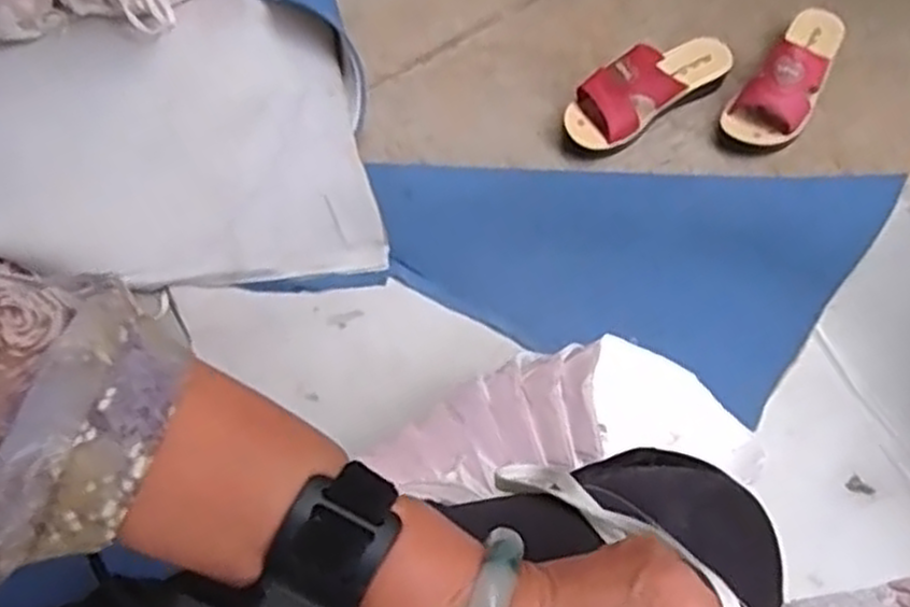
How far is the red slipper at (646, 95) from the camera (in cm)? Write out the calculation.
Edges: (567, 141), (716, 38)
Actual span parallel to the image plane ~ 21.6 cm
Apparent span = sqrt((716 - 567)**2 + (141 - 38)**2) = 181 px
Focal length ~ 830 px
Distance from the camera = focal length * actual span / apparent span = 830 * 21.6 / 181 = 99.0 cm
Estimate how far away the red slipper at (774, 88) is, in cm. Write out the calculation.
Edges: (839, 17), (742, 148)
Actual span parallel to the image plane ~ 19.2 cm
Apparent span = sqrt((839 - 742)**2 + (148 - 17)**2) = 163 px
Distance from the camera = focal length * actual span / apparent span = 830 * 19.2 / 163 = 97.8 cm
